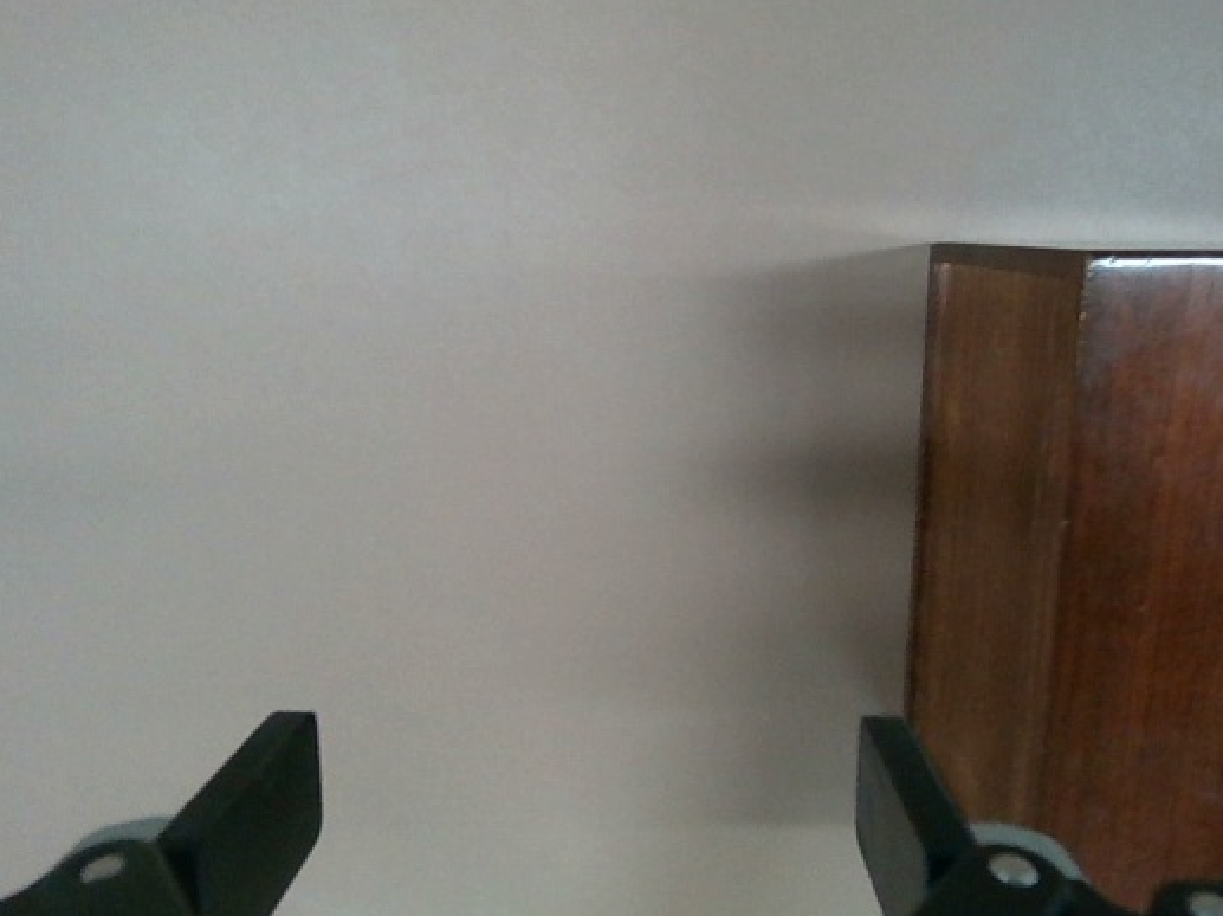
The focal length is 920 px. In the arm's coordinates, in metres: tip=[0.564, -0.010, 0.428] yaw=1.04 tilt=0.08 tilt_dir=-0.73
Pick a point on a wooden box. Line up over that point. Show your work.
Wooden box: pixel (1150, 673)
Going straight down, the gripper lands at: (640, 405)
Offset right in the image ≈ 0.225 m
Offset up in the image ≈ -0.092 m
Image right, in the arm's axes = (cos(yaw), sin(yaw)) = (cos(1.04), sin(1.04)) = (0.506, 0.862)
Image up, in the arm's axes = (-sin(yaw), cos(yaw)) = (-0.862, 0.506)
Move = offset right × image right + offset up × image up = 0.225 × (0.506, 0.862) + (-0.092) × (-0.862, 0.506) = (0.193, 0.147) m
New position = tip + move = (0.564, -0.010) + (0.193, 0.147) = (0.757, 0.137) m
Distance to move = √(0.193² + 0.147²) = 0.243 m
Already lined up (within 0.02 m)? 0.243 ≥ 0.02, so no
